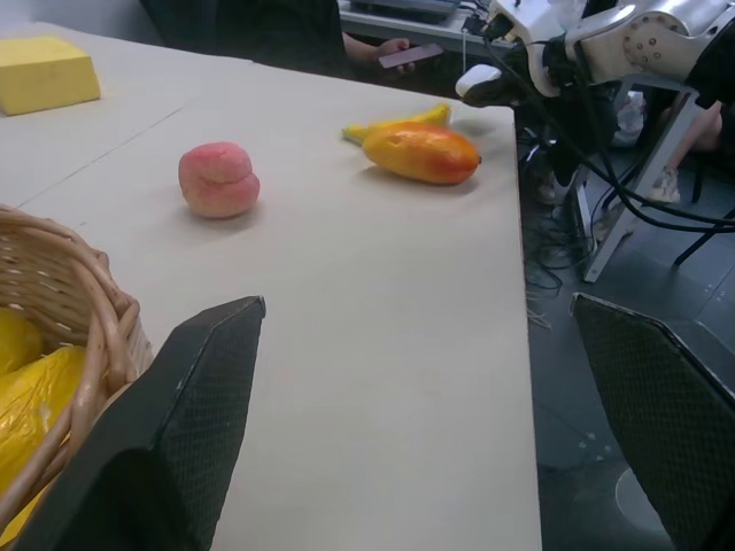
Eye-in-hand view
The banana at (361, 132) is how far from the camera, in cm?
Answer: Around 46.8 cm.
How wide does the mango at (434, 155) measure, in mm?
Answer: My estimate is 51 mm.
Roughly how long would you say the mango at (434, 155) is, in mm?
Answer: 105 mm end to end.
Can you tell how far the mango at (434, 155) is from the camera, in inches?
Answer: I'd estimate 16.3 in.
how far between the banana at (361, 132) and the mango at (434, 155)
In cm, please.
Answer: approx 9.5 cm
